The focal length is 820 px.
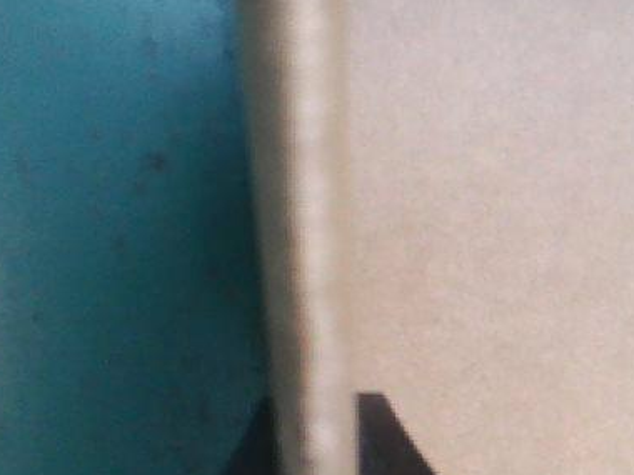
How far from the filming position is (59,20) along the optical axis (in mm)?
159

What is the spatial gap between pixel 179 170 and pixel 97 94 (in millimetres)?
22

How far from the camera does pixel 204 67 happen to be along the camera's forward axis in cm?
16.2

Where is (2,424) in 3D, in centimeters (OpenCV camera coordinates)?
(-6.8, 4.0, 18.0)

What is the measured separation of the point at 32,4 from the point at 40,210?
40mm

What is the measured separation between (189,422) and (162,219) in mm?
46

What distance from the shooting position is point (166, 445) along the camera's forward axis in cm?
18.2

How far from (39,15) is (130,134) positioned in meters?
0.03

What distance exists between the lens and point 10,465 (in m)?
0.18

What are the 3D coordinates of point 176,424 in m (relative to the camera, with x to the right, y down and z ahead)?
(-0.031, 0.041, 0.181)

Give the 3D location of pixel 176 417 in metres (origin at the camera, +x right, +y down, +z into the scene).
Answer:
(-0.031, 0.039, 0.181)

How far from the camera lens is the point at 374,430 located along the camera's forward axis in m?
0.10

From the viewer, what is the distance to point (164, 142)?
16.5 centimetres

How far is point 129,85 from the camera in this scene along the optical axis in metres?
0.16

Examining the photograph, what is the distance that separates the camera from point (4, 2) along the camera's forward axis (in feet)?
0.52

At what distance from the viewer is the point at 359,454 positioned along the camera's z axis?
0.10 metres

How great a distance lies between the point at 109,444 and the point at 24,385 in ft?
0.07
